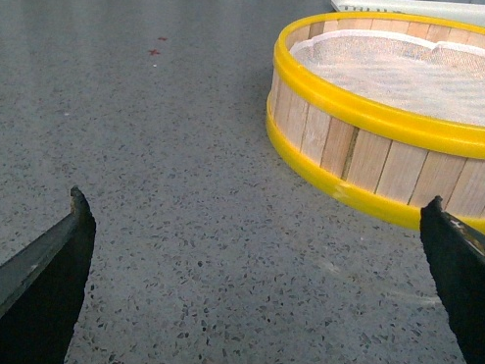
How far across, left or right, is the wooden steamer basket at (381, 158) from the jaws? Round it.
right by 8 centimetres
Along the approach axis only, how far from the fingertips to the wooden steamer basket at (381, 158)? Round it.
approx. 10 centimetres
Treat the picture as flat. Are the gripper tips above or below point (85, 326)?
above
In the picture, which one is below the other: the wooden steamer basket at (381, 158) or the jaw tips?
the jaw tips
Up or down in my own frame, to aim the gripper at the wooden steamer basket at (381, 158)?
down
